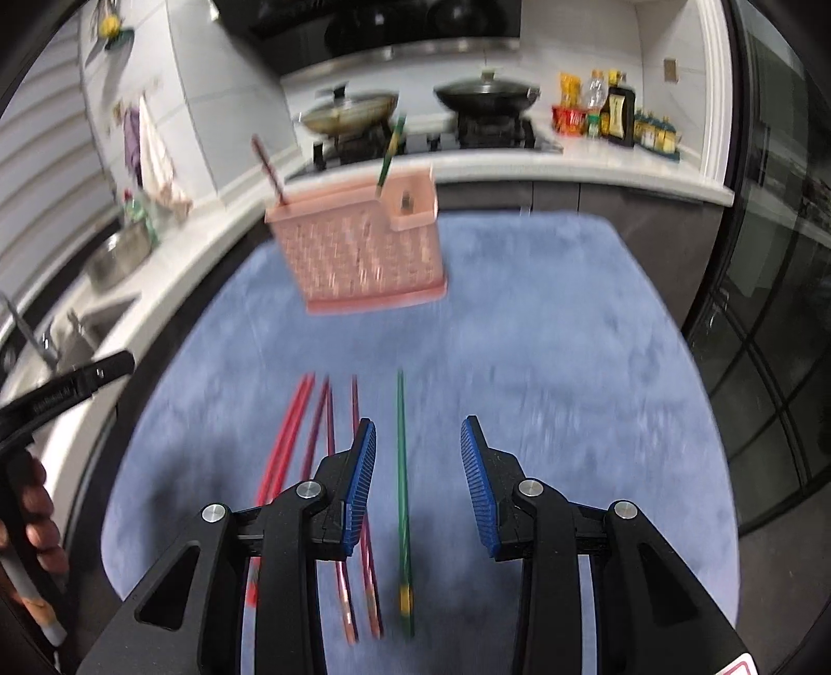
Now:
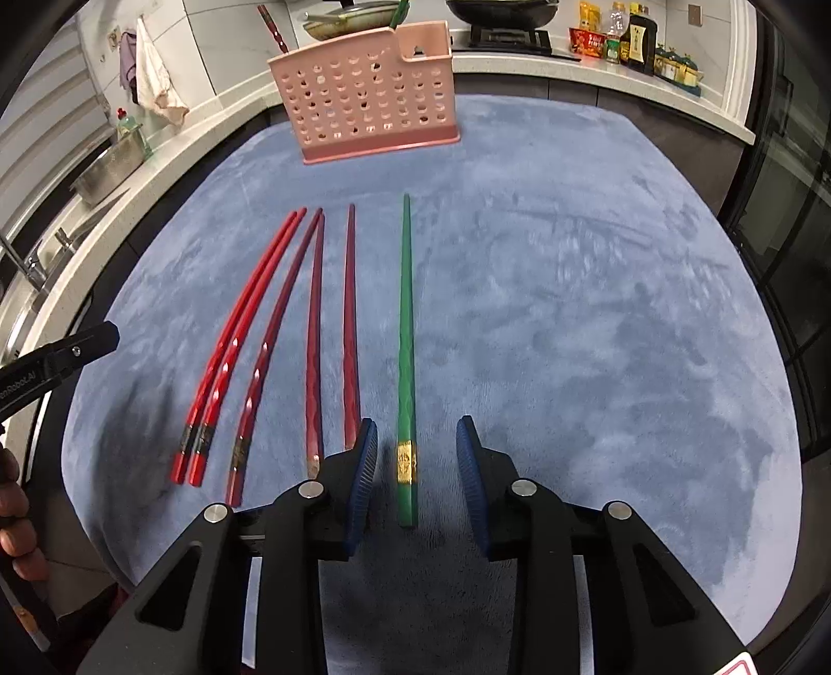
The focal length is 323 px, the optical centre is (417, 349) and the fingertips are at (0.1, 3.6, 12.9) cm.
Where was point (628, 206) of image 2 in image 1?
[594, 361]
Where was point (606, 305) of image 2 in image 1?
[557, 477]
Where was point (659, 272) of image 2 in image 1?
[612, 433]
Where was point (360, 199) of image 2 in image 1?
[361, 369]
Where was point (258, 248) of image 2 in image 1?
[277, 412]
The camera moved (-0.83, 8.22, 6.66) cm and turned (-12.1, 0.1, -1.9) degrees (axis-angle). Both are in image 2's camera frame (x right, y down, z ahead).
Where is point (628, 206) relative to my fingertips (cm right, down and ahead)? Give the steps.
In image 1: (594, 361)
Lens distortion: too large to triangulate
Depth by eye ≈ 21.7 cm
Right of the camera ≈ 18.4 cm
Down from the camera ≈ -12.5 cm
Offset = (right, down, depth) - fingertips = (18.4, -12.5, 21.7) - (0.1, 3.6, 12.9) = (18.3, -16.1, 8.8) cm
Between the fingers? no
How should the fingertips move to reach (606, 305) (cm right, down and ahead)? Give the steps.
In image 1: (557, 477)
Lens distortion: too large to triangulate
Depth by eye ≈ 17.0 cm
Right of the camera ≈ 11.4 cm
Down from the camera ≈ -2.7 cm
Offset = (right, down, depth) - fingertips = (11.4, -2.7, 17.0) - (0.1, 3.6, 12.9) = (11.3, -6.3, 4.1) cm
Between the fingers? no
